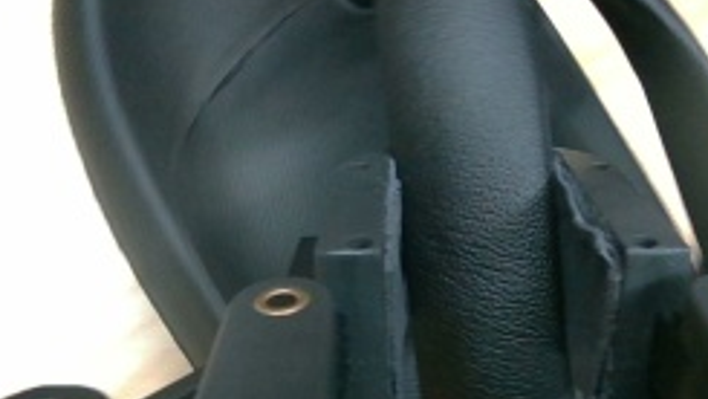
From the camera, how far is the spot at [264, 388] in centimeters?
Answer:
Approximately 6 centimetres.
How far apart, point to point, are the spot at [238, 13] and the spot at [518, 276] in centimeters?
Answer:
approx 12 centimetres
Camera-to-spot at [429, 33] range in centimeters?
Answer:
That's 11 centimetres.
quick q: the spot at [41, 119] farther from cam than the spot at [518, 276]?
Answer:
yes
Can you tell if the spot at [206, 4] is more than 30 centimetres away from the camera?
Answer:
no
